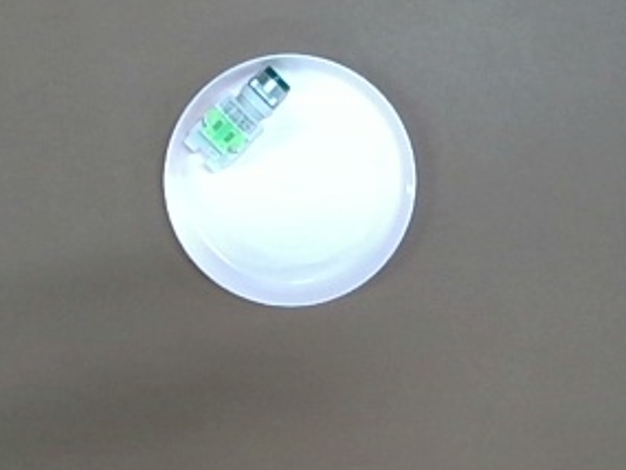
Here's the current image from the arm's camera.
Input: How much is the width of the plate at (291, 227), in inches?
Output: 7.3 in, roughly.
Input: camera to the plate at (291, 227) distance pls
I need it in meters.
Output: Close to 0.642 m.
